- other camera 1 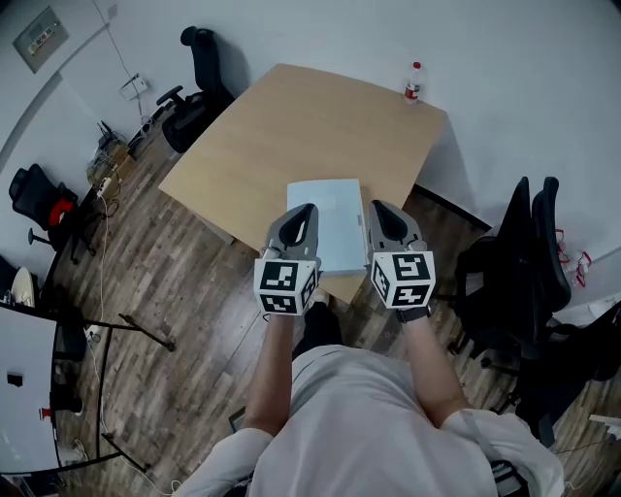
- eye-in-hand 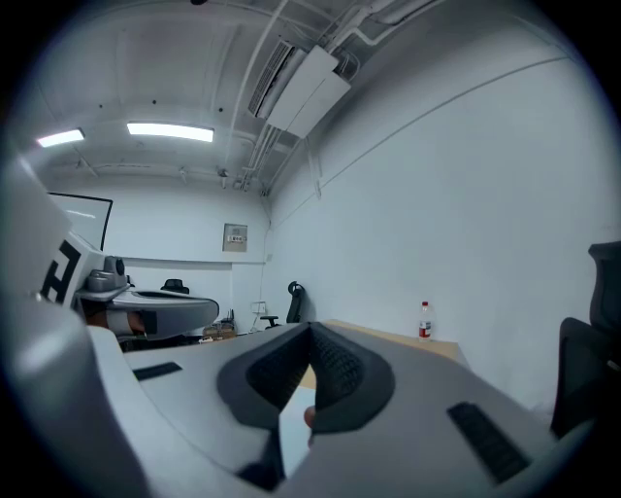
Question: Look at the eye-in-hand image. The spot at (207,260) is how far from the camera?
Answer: Roughly 2.29 metres.

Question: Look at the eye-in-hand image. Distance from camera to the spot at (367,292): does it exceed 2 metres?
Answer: No.

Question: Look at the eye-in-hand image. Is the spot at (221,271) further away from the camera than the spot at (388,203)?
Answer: Yes.

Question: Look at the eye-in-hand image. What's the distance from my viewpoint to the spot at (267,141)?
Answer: Roughly 1.80 metres.

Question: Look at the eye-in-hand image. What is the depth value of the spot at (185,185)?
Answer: Roughly 2.15 metres.

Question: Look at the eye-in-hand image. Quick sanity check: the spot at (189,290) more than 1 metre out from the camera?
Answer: Yes.

